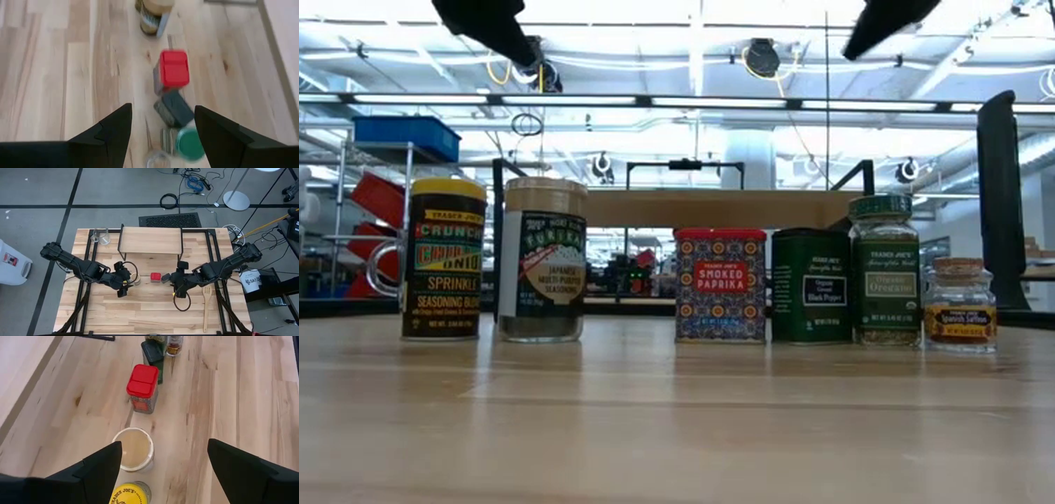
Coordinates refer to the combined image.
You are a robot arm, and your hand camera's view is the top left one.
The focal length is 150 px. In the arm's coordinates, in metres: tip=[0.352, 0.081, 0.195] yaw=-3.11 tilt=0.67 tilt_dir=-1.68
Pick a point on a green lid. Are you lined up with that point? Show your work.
Green lid: pixel (190, 144)
Spot straight below the gripper: (144, 125)
Gap right in the image ≈ 0.055 m
Gap up in the image ≈ -0.029 m
Image right, in the arm's axes = (cos(yaw), sin(yaw)) = (cos(-3.11), sin(-3.11)) = (-1.000, -0.032)
Image up, in the arm's axes = (-sin(yaw), cos(yaw)) = (0.032, -1.000)
Move = gap right × image right + gap up × image up = 0.055 × (-1.000, -0.032) + (-0.029) × (0.032, -1.000) = (-0.056, 0.027) m
Goal = tip + move = (0.352, 0.081) + (-0.056, 0.027) = (0.296, 0.108) m
Distance to move = √((-0.056)² + 0.027²) = 0.062 m
Lined up (within 0.02 m)? 0.062 ≥ 0.02, so no
